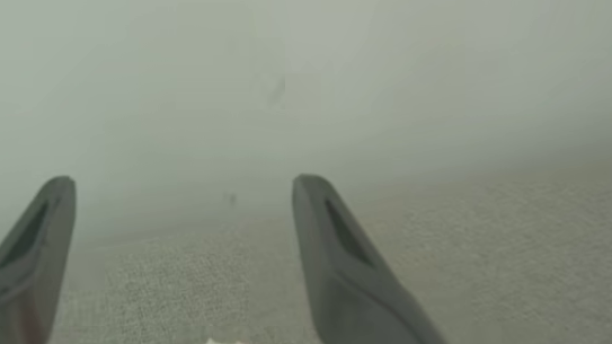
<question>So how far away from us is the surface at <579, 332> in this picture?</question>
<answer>About 227 millimeters.</answer>
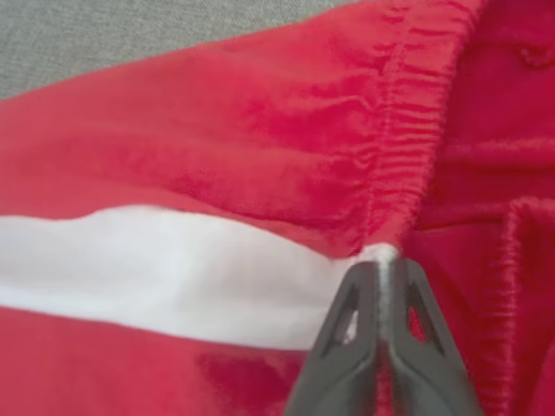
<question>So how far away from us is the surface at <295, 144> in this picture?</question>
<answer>About 135 millimeters.</answer>
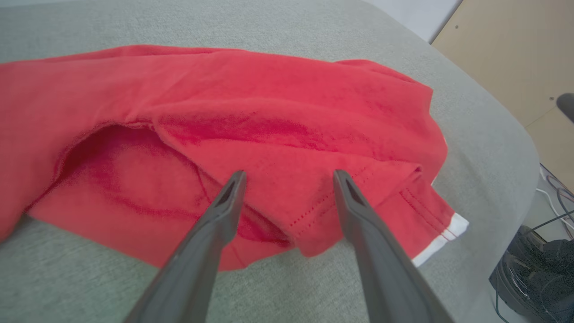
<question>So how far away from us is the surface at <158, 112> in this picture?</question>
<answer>About 104 millimeters.</answer>
